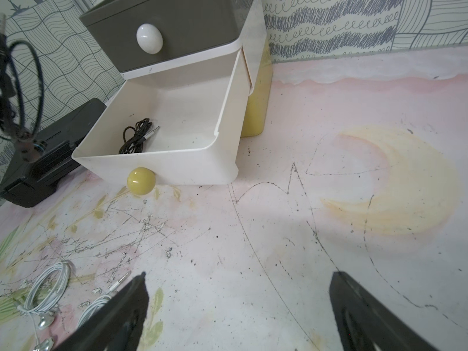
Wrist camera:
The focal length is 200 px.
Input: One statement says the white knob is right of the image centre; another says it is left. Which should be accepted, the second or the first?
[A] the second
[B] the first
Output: A
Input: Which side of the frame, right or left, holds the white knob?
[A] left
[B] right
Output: A
